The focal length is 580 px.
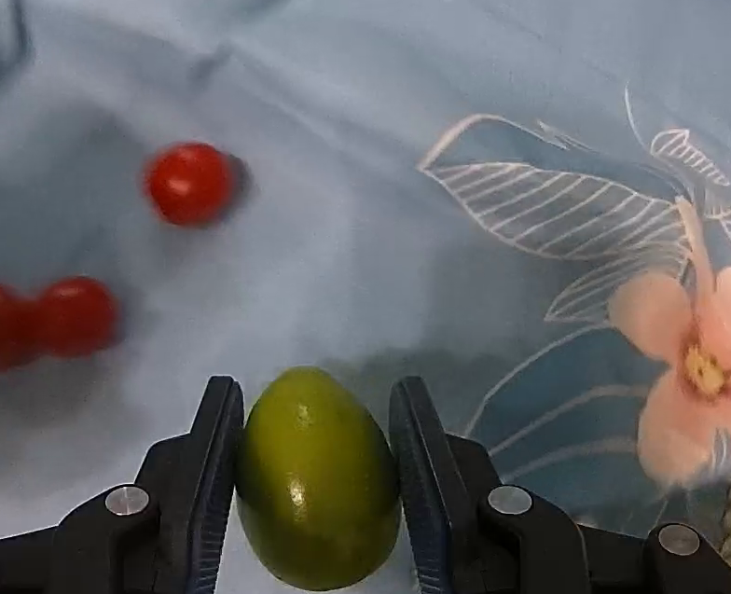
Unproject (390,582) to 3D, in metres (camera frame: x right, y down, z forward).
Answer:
(0.009, 0.088, 0.162)

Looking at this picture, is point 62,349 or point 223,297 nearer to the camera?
point 62,349

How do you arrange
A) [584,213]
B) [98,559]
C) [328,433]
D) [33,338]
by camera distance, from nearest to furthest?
[98,559] → [328,433] → [33,338] → [584,213]

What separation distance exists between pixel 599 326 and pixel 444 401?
5.5cm

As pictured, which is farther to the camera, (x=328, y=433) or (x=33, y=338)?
(x=33, y=338)

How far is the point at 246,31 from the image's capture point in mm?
192

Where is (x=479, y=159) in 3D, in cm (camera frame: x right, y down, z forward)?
(3.8, -4.5, 18.4)

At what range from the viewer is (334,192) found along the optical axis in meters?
0.195

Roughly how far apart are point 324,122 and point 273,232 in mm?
42

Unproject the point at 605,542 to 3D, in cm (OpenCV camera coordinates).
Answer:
(3.7, 3.8, 7.7)

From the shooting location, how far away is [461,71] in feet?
0.708

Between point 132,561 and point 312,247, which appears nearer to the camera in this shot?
point 132,561

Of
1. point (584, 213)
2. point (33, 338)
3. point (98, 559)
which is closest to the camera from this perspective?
point (98, 559)

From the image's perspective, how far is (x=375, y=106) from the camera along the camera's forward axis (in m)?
0.187

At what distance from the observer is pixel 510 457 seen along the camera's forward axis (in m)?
0.171

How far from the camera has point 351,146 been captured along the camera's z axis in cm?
19.1

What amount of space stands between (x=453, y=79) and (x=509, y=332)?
9.8cm

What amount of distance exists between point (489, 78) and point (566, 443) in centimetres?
14.5

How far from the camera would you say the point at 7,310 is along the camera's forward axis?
154 millimetres

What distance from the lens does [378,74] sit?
0.194 m

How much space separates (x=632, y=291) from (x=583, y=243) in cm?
2.4

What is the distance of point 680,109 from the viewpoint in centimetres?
24.0

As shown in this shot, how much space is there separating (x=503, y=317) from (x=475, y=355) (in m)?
0.016
